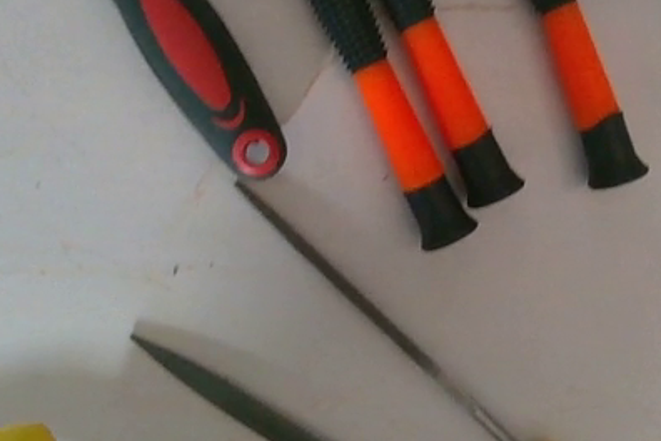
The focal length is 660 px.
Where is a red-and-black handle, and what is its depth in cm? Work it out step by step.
Location: (182, 37)
Edge pixels: (153, 67), (222, 21)
Size in pixels = √((222 − 153)² + (67 − 21)²) = 83 px
Actual size ≈ 1.9 cm
Depth = focal length × actual size / size in pixels = 660 × 1.9 / 83 = 15.1 cm
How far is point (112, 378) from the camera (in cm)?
16.9
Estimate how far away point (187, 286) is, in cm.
16.9
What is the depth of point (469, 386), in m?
0.183
